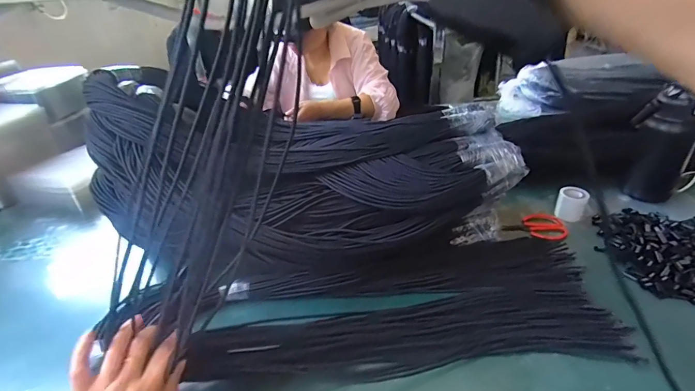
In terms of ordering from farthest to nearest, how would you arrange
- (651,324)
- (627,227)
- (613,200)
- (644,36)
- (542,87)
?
(542,87) → (613,200) → (627,227) → (651,324) → (644,36)

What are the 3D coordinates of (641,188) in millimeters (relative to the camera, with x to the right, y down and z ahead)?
(651, -15, 800)

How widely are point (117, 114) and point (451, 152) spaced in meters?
0.540

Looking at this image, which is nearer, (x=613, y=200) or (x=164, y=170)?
(x=164, y=170)

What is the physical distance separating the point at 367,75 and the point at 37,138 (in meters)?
1.014

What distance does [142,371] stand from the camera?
372mm

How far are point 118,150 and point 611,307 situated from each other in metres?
0.776

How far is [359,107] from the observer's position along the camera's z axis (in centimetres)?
115.3

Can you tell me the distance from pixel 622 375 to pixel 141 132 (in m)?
0.777

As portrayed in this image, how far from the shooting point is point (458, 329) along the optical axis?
0.514m

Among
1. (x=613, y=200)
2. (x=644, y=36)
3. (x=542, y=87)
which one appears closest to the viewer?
(x=644, y=36)

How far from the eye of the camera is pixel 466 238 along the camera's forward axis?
2.179 feet

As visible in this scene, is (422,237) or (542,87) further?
(542,87)

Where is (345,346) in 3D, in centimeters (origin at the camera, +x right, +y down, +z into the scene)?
(-0.3, 21.3, 51.0)

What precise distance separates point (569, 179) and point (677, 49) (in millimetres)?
727

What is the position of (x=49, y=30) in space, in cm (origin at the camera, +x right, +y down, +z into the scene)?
(-134.8, -74.7, 163.6)

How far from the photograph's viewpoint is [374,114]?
1.181m

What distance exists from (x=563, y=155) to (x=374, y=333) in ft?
2.075

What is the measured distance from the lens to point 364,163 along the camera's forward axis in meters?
0.596

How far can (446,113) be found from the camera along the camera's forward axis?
0.680 m

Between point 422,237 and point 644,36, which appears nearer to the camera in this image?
point 644,36

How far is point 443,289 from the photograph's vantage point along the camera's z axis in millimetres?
597

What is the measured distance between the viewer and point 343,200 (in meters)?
0.570
